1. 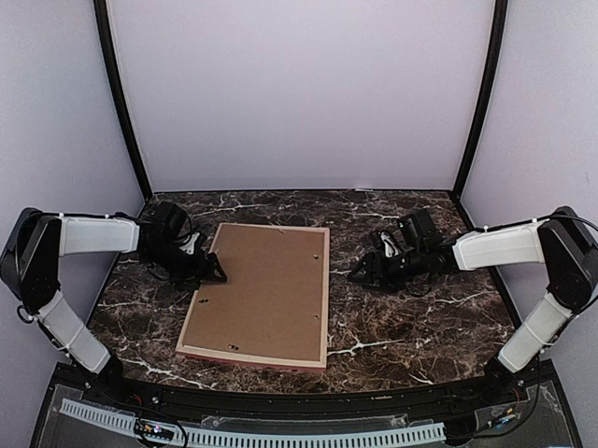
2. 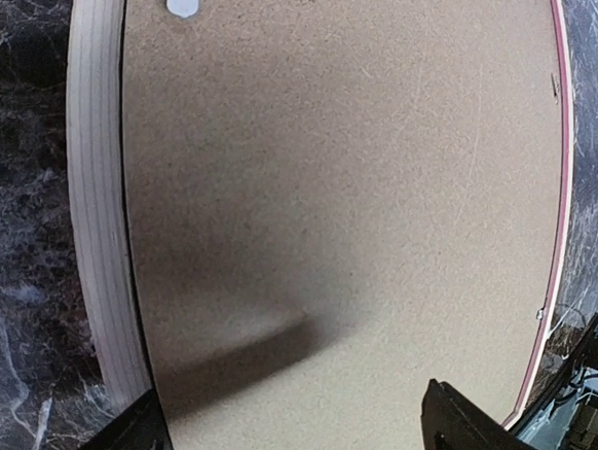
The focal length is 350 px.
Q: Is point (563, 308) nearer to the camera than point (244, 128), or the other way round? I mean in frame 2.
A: Going with point (244, 128).
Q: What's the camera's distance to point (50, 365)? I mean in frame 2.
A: Approximately 9.1 centimeters.
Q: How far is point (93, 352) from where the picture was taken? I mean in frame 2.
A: It's roughly 9.9 centimeters from the lens.
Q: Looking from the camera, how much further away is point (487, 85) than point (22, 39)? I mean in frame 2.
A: It's 8.6 centimeters farther away.
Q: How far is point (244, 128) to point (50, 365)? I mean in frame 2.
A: Roughly 10.2 centimeters in a straight line.
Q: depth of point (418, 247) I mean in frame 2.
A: That's 14.4 centimeters.
